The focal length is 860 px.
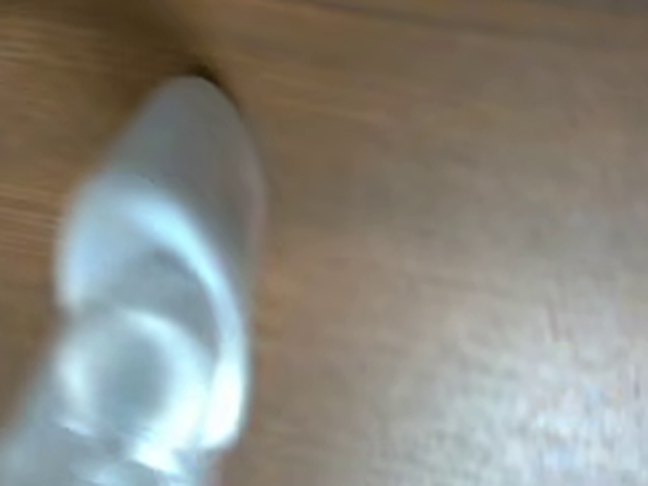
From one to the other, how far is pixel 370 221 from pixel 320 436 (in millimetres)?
76

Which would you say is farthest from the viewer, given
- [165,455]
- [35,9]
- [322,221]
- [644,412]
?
[644,412]

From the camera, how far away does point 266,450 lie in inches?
11.22

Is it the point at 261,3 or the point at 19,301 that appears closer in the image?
the point at 261,3

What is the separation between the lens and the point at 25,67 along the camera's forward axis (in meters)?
0.23

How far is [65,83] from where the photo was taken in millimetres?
234

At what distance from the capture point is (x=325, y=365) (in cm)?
27.3

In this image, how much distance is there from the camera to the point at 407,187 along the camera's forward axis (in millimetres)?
251

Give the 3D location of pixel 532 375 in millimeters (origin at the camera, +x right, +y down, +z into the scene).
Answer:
(62, 40, 276)

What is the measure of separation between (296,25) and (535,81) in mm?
65

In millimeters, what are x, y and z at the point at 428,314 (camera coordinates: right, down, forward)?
(30, 21, 267)

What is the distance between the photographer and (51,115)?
0.24 metres

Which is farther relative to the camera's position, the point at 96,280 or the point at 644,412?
the point at 644,412

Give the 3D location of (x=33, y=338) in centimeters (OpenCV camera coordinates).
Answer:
(-9.3, 3.1, 26.6)

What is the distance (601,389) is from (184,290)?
0.569 feet

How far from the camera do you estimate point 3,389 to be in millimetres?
273

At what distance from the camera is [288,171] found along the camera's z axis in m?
0.25

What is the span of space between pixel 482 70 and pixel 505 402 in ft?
0.34

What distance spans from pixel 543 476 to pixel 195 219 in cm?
18.3

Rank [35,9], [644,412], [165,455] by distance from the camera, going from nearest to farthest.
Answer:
[165,455] → [35,9] → [644,412]

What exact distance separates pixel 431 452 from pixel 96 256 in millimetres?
169

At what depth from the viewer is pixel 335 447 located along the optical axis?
0.28 meters
